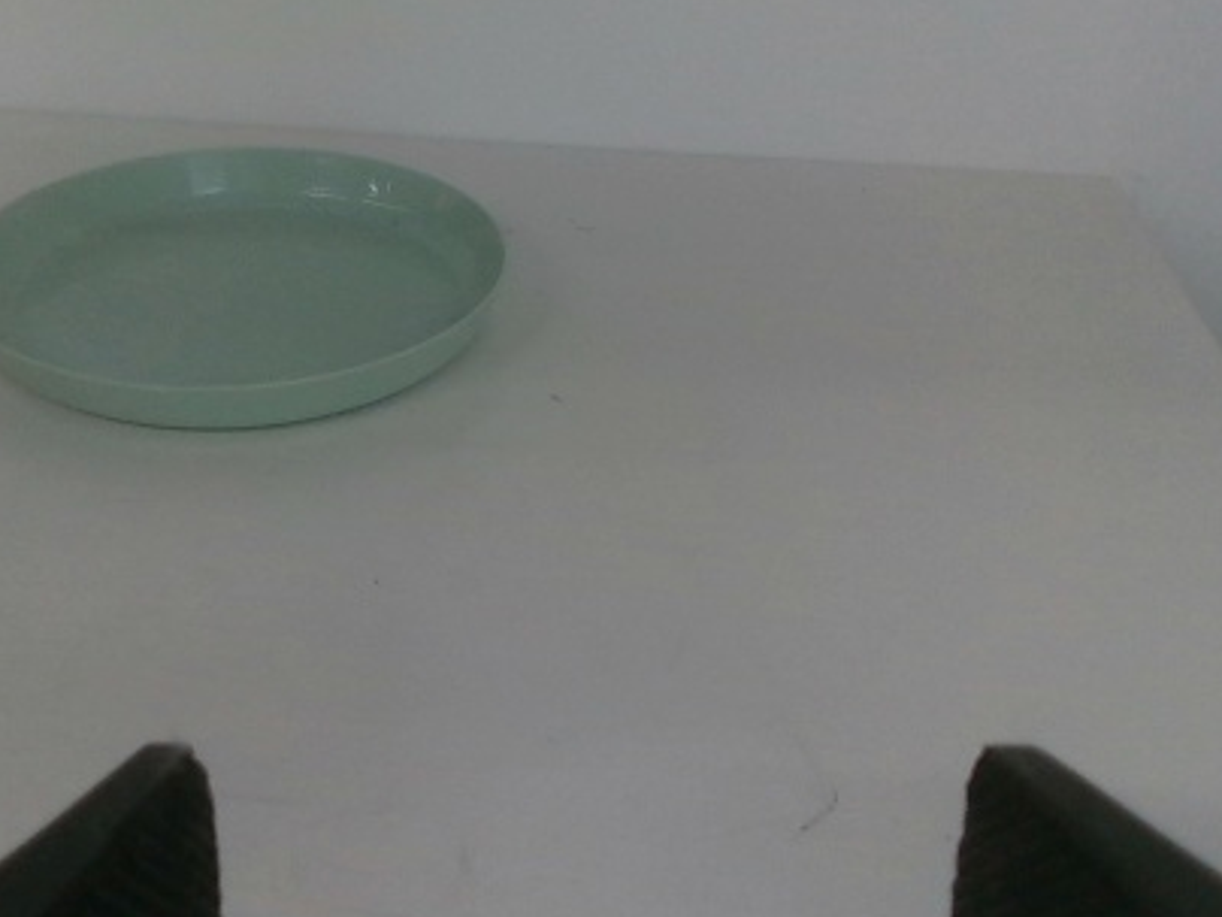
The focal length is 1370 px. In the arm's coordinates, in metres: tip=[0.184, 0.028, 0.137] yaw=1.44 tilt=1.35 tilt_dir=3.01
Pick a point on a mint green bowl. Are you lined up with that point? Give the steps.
Mint green bowl: at (210, 289)
Going straight down, the gripper lands: below the picture
Offset right in the picture ~ -0.118 m
Offset up in the picture ~ 0.357 m
Picture right, in the arm's axes = (cos(yaw), sin(yaw)) = (cos(1.44), sin(1.44)) = (0.130, 0.991)
Picture up, in the arm's axes = (-sin(yaw), cos(yaw)) = (-0.991, 0.130)
Move = offset right * picture right + offset up * picture up = -0.118 * (0.130, 0.991) + 0.357 * (-0.991, 0.130) = (-0.369, -0.071) m
Goal = tip + move = (0.184, 0.028) + (-0.369, -0.071) = (-0.185, -0.043) m
Distance to move = sqrt((-0.369)**2 + (-0.071)**2) = 0.376 m
Lined up (within 0.02 m)? 0.376 >= 0.02, so no
